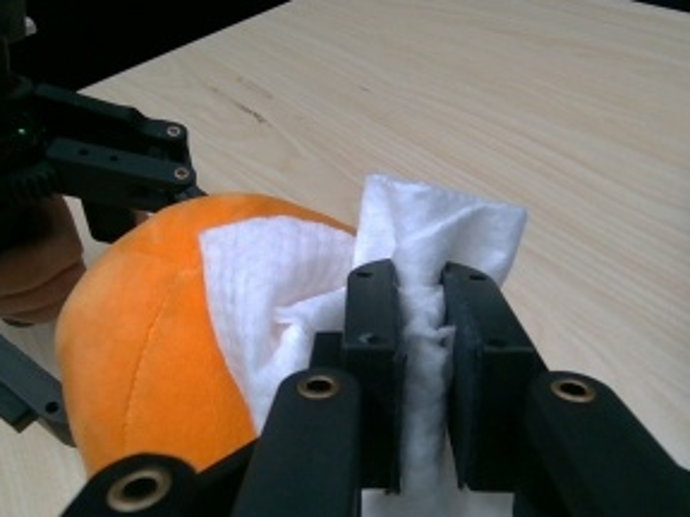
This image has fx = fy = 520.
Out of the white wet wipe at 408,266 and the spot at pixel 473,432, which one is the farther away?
The white wet wipe at 408,266.
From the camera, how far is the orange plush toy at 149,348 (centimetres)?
9.7 cm.
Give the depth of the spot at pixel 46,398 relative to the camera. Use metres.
0.135 m.
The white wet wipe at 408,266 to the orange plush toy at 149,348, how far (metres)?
0.052 m.
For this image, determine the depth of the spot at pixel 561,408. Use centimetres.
6.2 cm.
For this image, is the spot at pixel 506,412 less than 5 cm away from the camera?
No.
